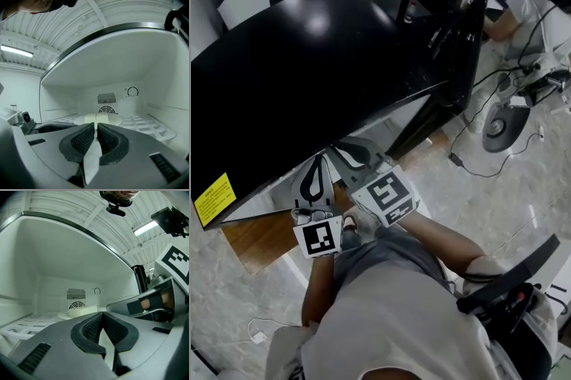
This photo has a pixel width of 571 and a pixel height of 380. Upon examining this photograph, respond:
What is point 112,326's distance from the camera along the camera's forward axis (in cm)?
7.1

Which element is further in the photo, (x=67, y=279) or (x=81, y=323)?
(x=67, y=279)

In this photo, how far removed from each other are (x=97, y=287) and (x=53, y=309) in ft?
0.801

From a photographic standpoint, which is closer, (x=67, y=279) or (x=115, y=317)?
(x=115, y=317)

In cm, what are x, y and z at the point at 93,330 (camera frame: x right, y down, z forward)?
(-0.4, 7.1, 7.4)

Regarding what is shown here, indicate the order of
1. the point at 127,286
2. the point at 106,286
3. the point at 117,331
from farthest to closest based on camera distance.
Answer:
the point at 106,286 → the point at 127,286 → the point at 117,331

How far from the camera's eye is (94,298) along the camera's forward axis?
303 mm

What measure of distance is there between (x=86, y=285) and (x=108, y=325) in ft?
0.771

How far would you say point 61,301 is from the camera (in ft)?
0.713

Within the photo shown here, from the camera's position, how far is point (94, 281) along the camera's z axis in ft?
1.020

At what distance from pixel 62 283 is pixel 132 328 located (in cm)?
27.2

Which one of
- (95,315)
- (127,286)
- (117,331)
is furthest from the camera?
(127,286)

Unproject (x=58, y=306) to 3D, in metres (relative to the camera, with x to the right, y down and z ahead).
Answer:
(-0.150, 0.082, 0.206)

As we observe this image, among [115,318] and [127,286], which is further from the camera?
[127,286]

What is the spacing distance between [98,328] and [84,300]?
19.3cm

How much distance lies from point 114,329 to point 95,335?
38mm

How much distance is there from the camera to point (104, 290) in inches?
13.79

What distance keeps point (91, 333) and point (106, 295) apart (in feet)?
0.906

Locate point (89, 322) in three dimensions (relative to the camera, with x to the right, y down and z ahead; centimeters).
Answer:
(-0.8, 5.2, 6.9)

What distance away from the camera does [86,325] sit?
6.4 centimetres

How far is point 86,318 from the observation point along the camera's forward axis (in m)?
0.078

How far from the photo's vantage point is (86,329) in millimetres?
64

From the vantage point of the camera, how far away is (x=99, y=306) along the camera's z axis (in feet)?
1.013
